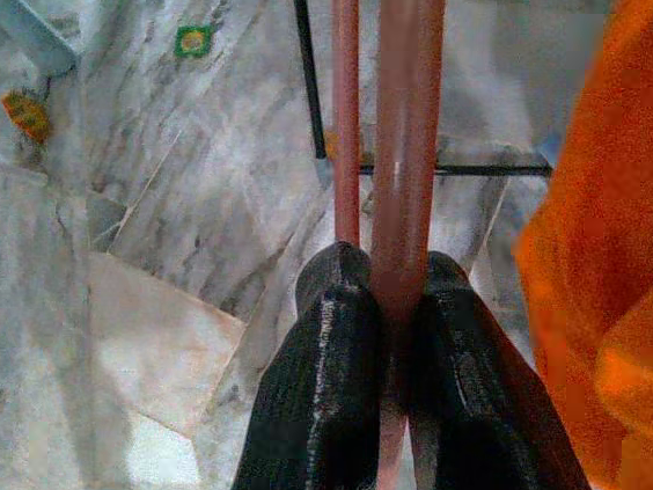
Q: Where along the depth axis is the pink bar at (408, 185), counting from the camera? (in inches)
A: 2.8in
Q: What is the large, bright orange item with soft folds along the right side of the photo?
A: It appears to be a piece of orange fabric.
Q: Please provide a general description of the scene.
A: The view looks down past two black gripper fingers toward a grey and white marble-patterned floor. Pinkish bars extend upward from between and beside the fingers, and thin black rods are visible behind them. Orange material fills the right side, while a few small colourful items lie toward the upper left.
Q: Distance of the spot at (346, 372) from the lens? (in inches)
A: 2.4in
Q: When you look at this photo, can you tell me which of the two, the spot at (199, 326) or the spot at (200, 14), is positioned farther away from the camera that took it?
A: the spot at (200, 14)
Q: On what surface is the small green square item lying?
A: The small green square item is lying on the floor.
Q: Distance of the spot at (292, 394) from the lens? (in inches)
A: 2.4in
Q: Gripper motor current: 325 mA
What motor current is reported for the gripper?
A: The reported gripper motor current is 325 mA.
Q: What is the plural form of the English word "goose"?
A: Geese
